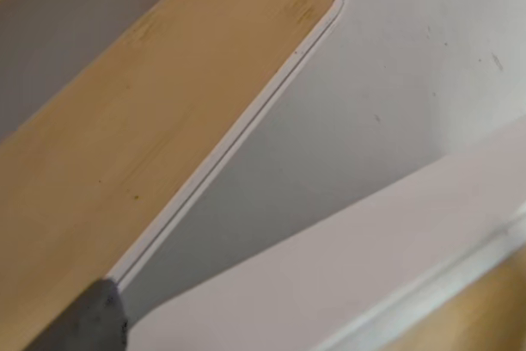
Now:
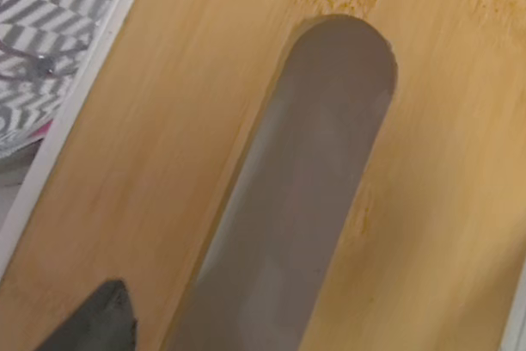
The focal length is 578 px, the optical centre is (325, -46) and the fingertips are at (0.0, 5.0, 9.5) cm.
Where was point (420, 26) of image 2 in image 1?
out of view
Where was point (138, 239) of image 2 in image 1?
out of view
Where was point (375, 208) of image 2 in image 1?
[157, 27]
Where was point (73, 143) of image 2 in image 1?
out of view
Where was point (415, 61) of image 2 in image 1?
out of view
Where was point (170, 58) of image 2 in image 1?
out of view
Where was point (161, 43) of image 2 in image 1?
out of view
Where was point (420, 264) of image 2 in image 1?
[172, 79]
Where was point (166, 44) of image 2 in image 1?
out of view
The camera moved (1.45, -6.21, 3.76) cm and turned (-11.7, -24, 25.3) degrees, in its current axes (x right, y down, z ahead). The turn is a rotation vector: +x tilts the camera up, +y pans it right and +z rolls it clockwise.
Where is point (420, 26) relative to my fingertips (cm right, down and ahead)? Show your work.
In image 1: out of view, so can't triangulate
Depth ≈ 13.6 cm
Right of the camera = (x - centre x) · depth / focal length = (420 - 325) · 13.6 / 578 = 2.2 cm
Down from the camera = (y - centre y) · depth / focal length = (26 - (-46)) · 13.6 / 578 = 1.7 cm
Offset = (right, down, depth) - fingertips = (2.2, 1.7, 13.6) - (0.0, 5.0, 9.5) = (2.2, -3.3, 4.1) cm
Between the fingers? no
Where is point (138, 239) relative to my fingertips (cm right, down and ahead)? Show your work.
In image 1: out of view, so can't triangulate
Depth ≈ 12.7 cm
Right of the camera ≈ -4.1 cm
Down from the camera ≈ 5.9 cm
Offset = (right, down, depth) - fingertips = (-4.1, 5.9, 12.7) - (0.0, 5.0, 9.5) = (-4.1, 0.9, 3.2) cm
Between the fingers? no
